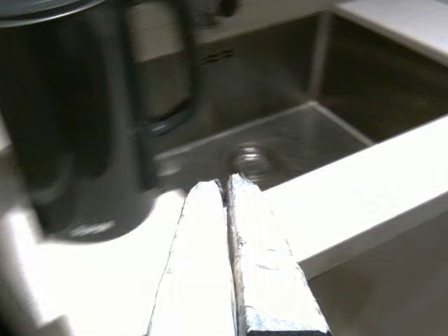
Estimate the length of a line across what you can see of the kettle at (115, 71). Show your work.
Physical size ≈ 18.0 cm
Edges: (6, 128), (193, 31)
Size in the image = √((193 − 6)² + (128 − 31)²) = 211 px
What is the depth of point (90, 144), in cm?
36.6
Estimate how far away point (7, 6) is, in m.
0.29
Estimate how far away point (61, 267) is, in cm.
41.8
